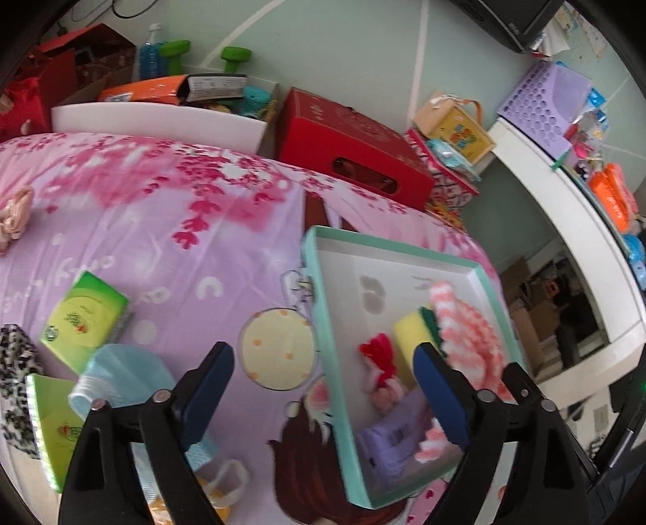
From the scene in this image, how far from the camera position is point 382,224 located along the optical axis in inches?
12.79

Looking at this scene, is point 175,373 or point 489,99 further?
point 489,99

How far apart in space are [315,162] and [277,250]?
24.1 cm

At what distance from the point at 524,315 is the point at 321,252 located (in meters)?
0.70

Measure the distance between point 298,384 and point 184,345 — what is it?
85 mm

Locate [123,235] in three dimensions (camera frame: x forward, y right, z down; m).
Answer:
(0.161, -0.170, -0.037)

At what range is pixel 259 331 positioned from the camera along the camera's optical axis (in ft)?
0.58

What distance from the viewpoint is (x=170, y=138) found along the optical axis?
0.867 feet

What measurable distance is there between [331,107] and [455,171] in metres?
0.34

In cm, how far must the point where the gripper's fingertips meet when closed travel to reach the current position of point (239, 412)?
7.5

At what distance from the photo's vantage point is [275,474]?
121mm

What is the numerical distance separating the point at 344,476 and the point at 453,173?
0.63m

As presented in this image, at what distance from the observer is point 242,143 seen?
0.30m

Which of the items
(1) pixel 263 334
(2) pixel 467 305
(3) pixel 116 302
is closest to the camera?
(3) pixel 116 302

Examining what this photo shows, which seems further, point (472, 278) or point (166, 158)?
point (472, 278)

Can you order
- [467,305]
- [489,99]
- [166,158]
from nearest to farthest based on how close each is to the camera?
1. [467,305]
2. [166,158]
3. [489,99]

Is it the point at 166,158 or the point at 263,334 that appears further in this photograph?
the point at 166,158

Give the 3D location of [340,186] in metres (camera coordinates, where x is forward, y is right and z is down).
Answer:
(0.338, 0.028, -0.131)

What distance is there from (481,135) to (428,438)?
2.396 feet

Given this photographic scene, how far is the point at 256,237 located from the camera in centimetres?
22.5

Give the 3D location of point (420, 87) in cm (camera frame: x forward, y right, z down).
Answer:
(48.7, 26.9, -51.9)

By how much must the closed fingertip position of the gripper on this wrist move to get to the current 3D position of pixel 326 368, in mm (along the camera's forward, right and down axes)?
(43, 3, 31)

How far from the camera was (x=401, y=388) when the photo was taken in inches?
6.69

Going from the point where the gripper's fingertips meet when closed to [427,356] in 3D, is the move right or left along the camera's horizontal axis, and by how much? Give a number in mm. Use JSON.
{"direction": "right", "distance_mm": 44}

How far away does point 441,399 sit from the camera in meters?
0.08

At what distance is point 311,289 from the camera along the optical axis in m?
0.21

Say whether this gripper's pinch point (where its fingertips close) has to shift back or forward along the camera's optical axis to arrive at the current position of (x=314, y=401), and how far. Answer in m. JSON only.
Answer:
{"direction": "forward", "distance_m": 0.033}
